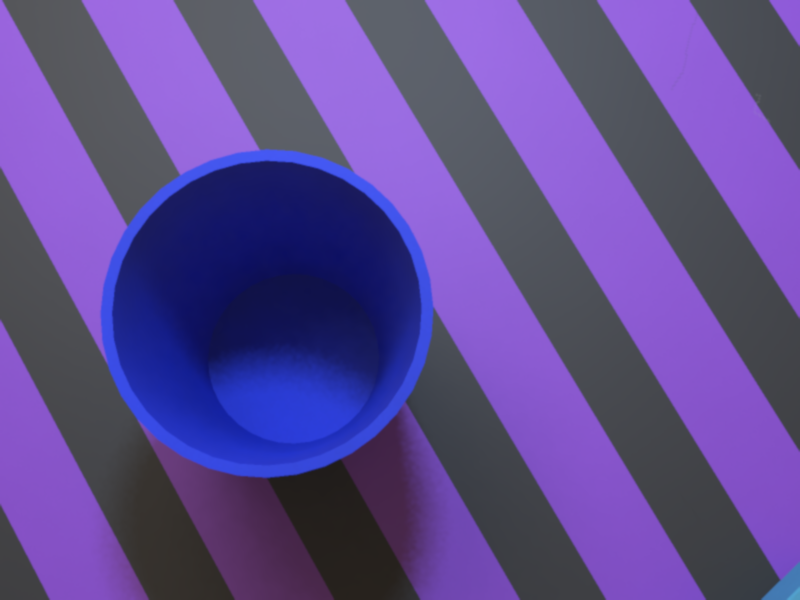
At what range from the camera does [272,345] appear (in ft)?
1.488

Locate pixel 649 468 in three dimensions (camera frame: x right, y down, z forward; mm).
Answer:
(79, 53, 449)

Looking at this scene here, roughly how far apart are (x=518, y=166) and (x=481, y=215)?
0.021 metres

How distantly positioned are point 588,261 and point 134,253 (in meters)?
0.156

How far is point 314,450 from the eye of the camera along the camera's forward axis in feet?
1.281

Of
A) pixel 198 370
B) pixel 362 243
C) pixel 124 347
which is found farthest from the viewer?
pixel 198 370

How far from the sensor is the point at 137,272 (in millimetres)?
383

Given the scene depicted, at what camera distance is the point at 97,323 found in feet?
1.507

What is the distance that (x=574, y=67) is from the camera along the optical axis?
0.474 metres

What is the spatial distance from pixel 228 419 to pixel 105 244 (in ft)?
0.239

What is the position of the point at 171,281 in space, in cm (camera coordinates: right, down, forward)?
(-6.5, -0.5, 40.7)

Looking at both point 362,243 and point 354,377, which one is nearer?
point 362,243

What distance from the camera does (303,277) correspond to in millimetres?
457

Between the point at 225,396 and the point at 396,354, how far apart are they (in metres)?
0.069

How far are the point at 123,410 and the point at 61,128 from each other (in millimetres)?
96

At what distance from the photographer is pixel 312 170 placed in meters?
0.378

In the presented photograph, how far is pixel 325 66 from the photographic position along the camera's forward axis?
1.557 feet

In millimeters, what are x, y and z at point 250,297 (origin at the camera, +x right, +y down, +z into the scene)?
(-48, -1, 456)

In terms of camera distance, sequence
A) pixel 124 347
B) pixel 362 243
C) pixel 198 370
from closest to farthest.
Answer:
pixel 124 347, pixel 362 243, pixel 198 370

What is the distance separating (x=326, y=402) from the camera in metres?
0.450

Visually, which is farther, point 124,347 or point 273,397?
point 273,397

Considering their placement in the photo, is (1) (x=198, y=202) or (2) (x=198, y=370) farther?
(2) (x=198, y=370)

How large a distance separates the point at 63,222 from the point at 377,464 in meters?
0.129
